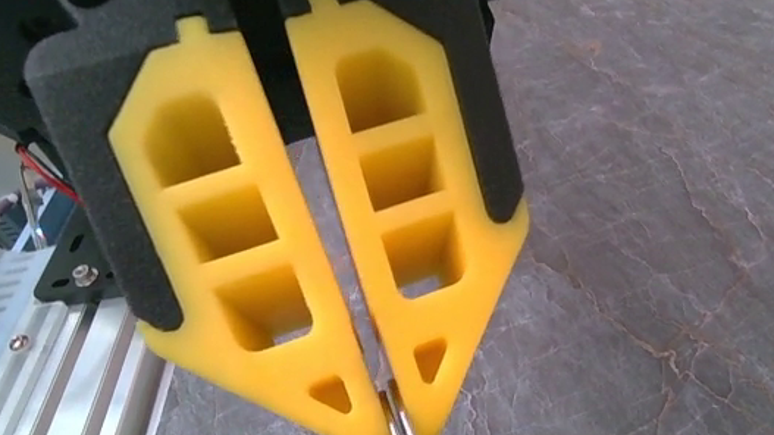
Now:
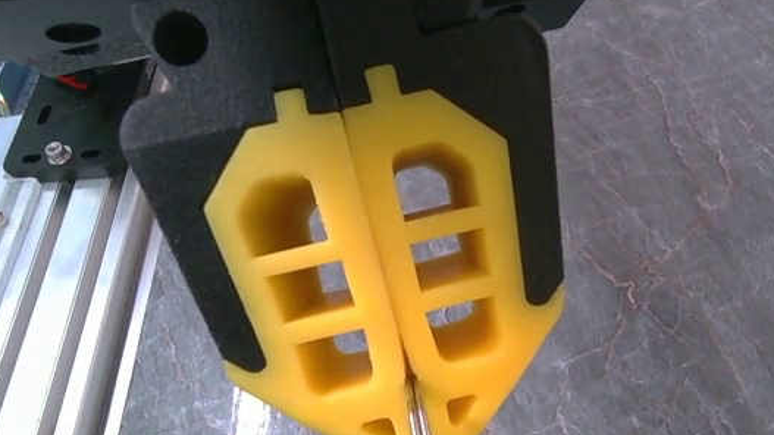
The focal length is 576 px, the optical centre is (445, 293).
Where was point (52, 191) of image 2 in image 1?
[77, 313]
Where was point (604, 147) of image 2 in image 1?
[624, 218]
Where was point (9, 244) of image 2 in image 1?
[32, 366]
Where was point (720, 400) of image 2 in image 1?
out of view
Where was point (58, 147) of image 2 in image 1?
[85, 270]
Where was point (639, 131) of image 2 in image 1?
[659, 199]
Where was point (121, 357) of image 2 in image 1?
out of view
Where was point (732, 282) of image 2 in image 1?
out of view
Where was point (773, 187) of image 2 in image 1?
out of view
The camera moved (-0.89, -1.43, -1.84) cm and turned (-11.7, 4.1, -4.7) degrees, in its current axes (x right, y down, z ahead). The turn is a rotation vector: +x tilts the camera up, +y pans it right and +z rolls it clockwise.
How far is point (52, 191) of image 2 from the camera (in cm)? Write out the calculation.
Match in image 1: (77, 313)
Lens distortion: small
Corrected for the turn = (77, 313) rotated by (11.7, -4.1, 4.7) degrees = (12, 158)
Parallax in x = 12 - 52 = -40 px
Pixels from centre = 12 - 445 = -433 px
Depth = (focal length · move right - pixels from centre · move ahead) / parallax = (576 · (-0.89) - (-433) · (-1.84)) / (-40) = (-512.64 - 796.72) / (-40) = -1309.36 / (-40) = 32.7 cm
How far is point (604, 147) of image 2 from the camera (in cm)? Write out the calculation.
Match in image 1: (624, 218)
Lens distortion: small
Corrected for the turn = (624, 218) rotated by (11.7, -4.1, 4.7) degrees = (597, 110)
Parallax in y = 110 - 147 = -37 px
Pixels from centre = 110 - 293 = -183 px
Depth = (focal length · move down - pixels from centre · move ahead) / parallax = (576 · (-1.43) - (-183) · (-1.84)) / (-37) = (-823.68 - 336.72) / (-37) = -1160.4 / (-37) = 31.4 cm
